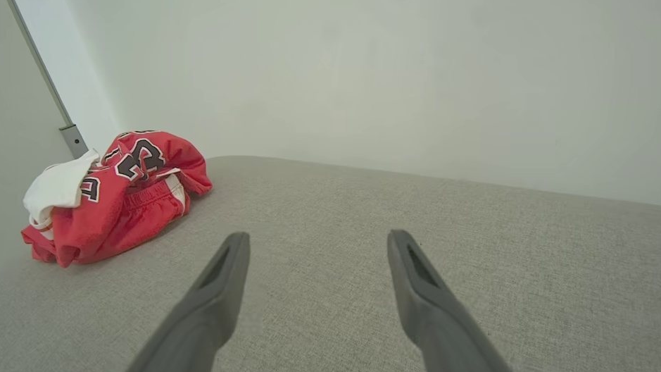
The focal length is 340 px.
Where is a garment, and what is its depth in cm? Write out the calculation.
Location: (147, 175)
Edge pixels: (60, 265), (186, 141)
Span in pixels = √((186 - 60)² + (265 - 141)²) = 177 px
Physical span ≈ 19.5 cm
Depth = focal length × physical span / span in pixels = 340 × 19.5 / 177 = 37.5 cm
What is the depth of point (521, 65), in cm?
44.0
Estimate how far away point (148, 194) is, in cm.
36.4
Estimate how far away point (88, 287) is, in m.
0.325
